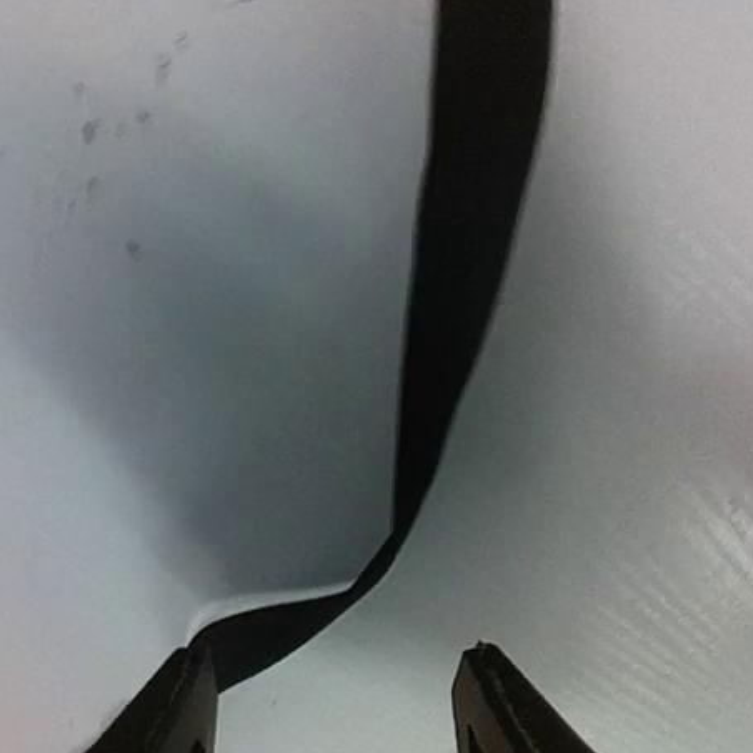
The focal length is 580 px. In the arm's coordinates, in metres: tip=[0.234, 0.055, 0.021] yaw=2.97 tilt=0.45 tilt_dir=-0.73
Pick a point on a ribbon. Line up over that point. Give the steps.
Ribbon: pixel (470, 235)
Spot straight below the gripper: (391, 595)
Error right in the image ≈ 0.013 m
Error up in the image ≈ 0.074 m
Image right, in the arm's axes = (cos(yaw), sin(yaw)) = (cos(2.97), sin(2.97)) = (-0.985, 0.171)
Image up, in the arm's axes = (-sin(yaw), cos(yaw)) = (-0.171, -0.985)
Move = error right × image right + error up × image up = 0.013 × (-0.985, 0.171) + 0.074 × (-0.171, -0.985) = (-0.025, -0.071) m
Goal = tip + move = (0.234, 0.055) + (-0.025, -0.071) = (0.209, -0.016) m
Length of the move = √((-0.025)² + (-0.071)²) = 0.075 m
Already lined up (within 0.02 m)? 0.075 ≥ 0.02, so no
